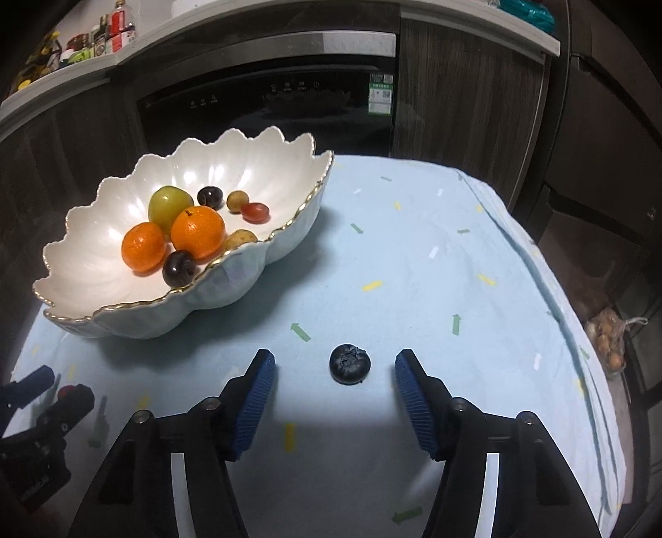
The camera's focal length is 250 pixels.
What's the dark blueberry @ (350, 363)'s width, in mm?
21 mm.
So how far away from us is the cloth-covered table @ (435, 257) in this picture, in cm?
19.1 cm.
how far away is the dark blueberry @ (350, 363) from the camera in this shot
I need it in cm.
12.4 cm.
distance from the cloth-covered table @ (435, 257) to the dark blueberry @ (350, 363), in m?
0.117 m.
